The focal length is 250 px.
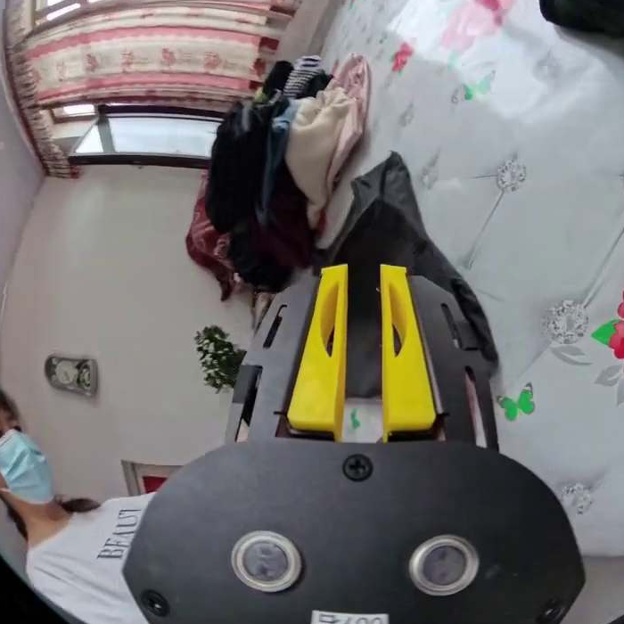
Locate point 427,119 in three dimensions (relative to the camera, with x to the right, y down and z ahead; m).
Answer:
(0.180, -0.308, 0.296)

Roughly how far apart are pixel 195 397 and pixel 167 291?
0.958 meters

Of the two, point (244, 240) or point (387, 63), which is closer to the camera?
point (387, 63)

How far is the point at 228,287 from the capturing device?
7.184 feet

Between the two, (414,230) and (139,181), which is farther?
(139,181)

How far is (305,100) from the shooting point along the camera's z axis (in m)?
0.606

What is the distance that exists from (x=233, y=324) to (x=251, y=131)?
185.9cm

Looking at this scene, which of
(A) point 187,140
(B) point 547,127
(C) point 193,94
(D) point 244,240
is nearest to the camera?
(B) point 547,127

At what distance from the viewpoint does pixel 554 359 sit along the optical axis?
0.505 feet

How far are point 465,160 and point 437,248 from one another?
12.4 cm

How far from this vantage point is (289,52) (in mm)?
1199

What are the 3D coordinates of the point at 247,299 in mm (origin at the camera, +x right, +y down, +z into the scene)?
(-602, -102, 2302)

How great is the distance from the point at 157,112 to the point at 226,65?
0.944 meters

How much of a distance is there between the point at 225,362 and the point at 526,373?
1.749 m

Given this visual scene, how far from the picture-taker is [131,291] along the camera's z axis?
200.1 centimetres

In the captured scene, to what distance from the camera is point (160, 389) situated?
6.405 feet

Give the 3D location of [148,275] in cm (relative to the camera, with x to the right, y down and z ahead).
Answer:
(-153.2, -28.8, 206.9)

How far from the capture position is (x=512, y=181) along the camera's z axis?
0.597 ft

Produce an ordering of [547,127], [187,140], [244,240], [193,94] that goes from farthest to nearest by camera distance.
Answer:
[187,140]
[193,94]
[244,240]
[547,127]

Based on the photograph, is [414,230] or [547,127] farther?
[414,230]

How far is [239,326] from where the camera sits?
2240 millimetres

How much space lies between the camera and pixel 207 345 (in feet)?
5.639

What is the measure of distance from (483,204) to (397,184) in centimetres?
17.4
